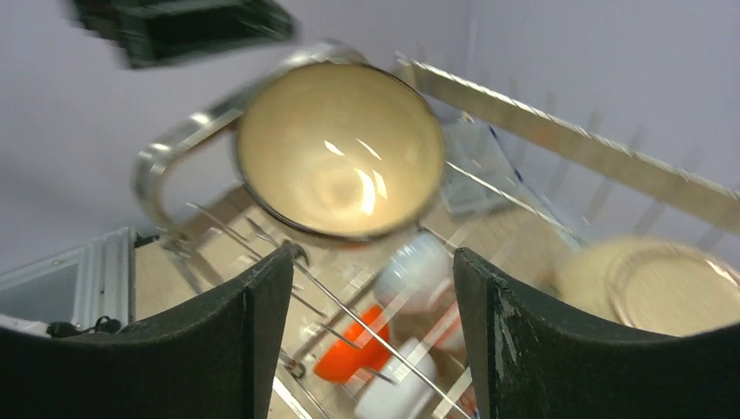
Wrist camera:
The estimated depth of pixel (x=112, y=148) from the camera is 0.609 m.
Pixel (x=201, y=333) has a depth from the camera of 0.072 m.
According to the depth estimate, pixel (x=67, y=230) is 0.684 m from the camera.
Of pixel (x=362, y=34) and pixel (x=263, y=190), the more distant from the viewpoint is pixel (x=362, y=34).
